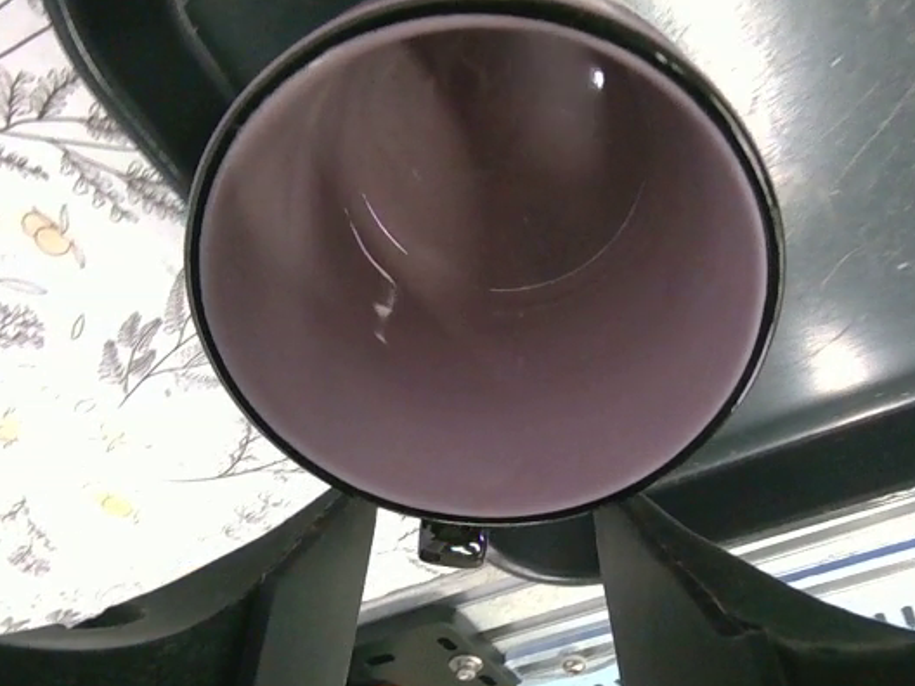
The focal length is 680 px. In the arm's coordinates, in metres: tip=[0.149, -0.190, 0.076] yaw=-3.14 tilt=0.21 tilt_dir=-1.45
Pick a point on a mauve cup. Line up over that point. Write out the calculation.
Mauve cup: at (486, 227)
Going straight down, the gripper lands at: (492, 323)
Error right in the image ≈ -0.001 m
Error up in the image ≈ 0.039 m
Image right, in the arm's axes = (cos(yaw), sin(yaw)) = (cos(-3.14), sin(-3.14)) = (-1.000, -0.002)
Image up, in the arm's axes = (-sin(yaw), cos(yaw)) = (0.002, -1.000)
Move = error right × image right + error up × image up = -0.001 × (-1.000, -0.002) + 0.039 × (0.002, -1.000) = (0.001, -0.039) m
Target = tip + move = (0.149, -0.190) + (0.001, -0.039) = (0.150, -0.229) m
Distance to move = √(0.001² + (-0.039)²) = 0.039 m
Lined up to begin with (within 0.02 m)? 0.039 ≥ 0.02, so no
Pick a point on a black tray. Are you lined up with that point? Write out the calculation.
Black tray: at (889, 97)
Going straight down, the gripper lands at: (492, 323)
Error right in the image ≈ 0.095 m
Error up in the image ≈ 0.067 m
Image right, in the arm's axes = (cos(yaw), sin(yaw)) = (cos(-3.14), sin(-3.14)) = (-1.000, -0.002)
Image up, in the arm's axes = (-sin(yaw), cos(yaw)) = (0.002, -1.000)
Move = error right × image right + error up × image up = 0.095 × (-1.000, -0.002) + 0.067 × (0.002, -1.000) = (-0.095, -0.067) m
Target = tip + move = (0.149, -0.190) + (-0.095, -0.067) = (0.054, -0.257) m
Distance to move = √((-0.095)² + (-0.067)²) = 0.116 m
Lined up (within 0.02 m)? 0.116 ≥ 0.02, so no
